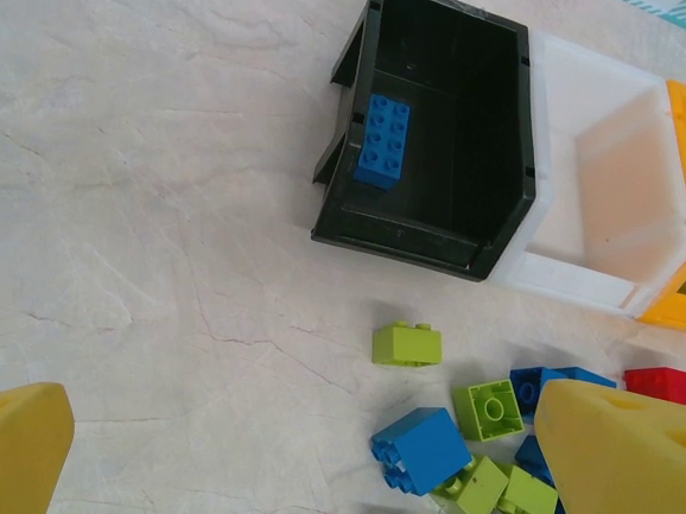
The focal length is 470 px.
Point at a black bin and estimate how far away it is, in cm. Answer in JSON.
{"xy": [437, 247], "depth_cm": 29.4}
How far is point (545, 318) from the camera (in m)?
0.343
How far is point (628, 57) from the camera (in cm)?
48.2
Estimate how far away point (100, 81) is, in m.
0.315
